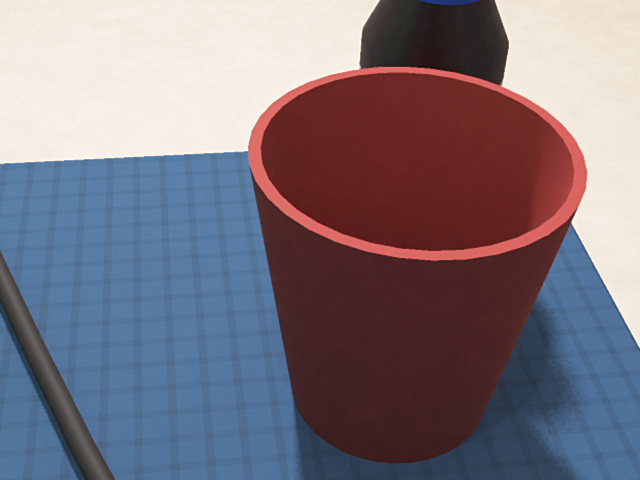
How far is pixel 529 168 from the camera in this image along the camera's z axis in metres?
0.257

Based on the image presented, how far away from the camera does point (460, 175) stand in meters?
0.275

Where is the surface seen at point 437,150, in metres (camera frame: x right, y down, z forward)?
(0.032, -0.025, 0.275)

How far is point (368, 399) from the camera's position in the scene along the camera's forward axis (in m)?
0.246

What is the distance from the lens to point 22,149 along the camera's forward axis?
6.011 feet

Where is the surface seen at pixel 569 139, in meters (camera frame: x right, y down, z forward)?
(0.061, -0.024, 0.243)

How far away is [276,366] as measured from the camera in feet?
0.957

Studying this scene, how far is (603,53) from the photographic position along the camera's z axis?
2203 mm

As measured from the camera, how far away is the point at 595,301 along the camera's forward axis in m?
0.319

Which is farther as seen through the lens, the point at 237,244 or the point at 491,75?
the point at 237,244

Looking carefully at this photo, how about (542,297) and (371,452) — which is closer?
(371,452)

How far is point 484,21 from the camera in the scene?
0.289 m

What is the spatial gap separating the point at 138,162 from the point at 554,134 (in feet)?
0.574

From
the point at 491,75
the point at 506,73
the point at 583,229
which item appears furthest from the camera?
the point at 506,73

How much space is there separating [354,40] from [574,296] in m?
1.940

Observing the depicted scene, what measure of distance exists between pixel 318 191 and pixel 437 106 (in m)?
0.039

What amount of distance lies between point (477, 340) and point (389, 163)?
0.067m
